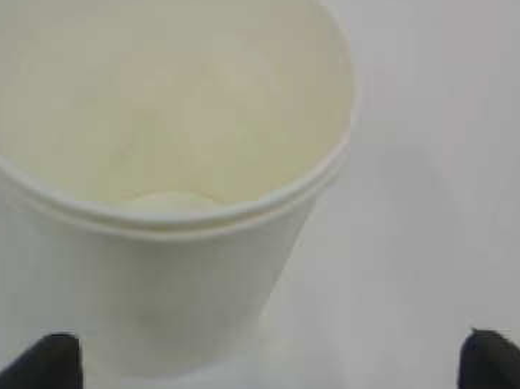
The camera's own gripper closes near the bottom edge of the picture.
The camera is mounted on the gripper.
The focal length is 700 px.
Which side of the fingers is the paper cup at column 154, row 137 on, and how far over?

3.0 centimeters left to line up with the paper cup at column 154, row 137.

